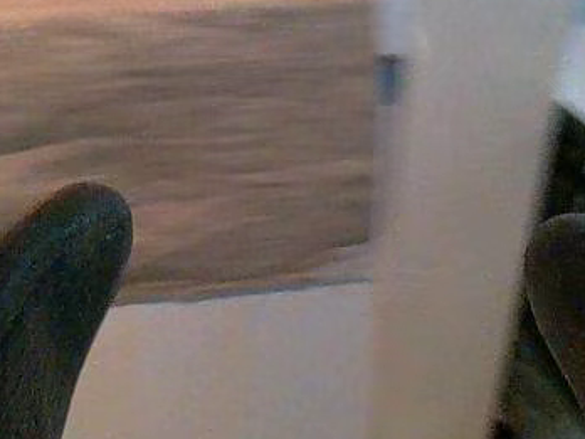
Let me know whether the spot at pixel (471, 296) is farther from the camera than 20 in.

no

Say the depth of the spot at pixel (453, 194). I need it in inches.

Looks like 14.9 in.

Depth reading at the spot at pixel (332, 325) (inches)?

I'd say 17.0 in.

Which one's nearer, the spot at pixel (560, 254) or the spot at pixel (165, 51)?

Looks like the spot at pixel (560, 254).

Give the depth of the spot at pixel (56, 328) relative to the camera. I need it in inches.

Somewhere near 3.1 in.

how far apart the spot at pixel (332, 325) and the spot at pixel (56, 328)
I need it in inches.

Estimated: 14.2 in.

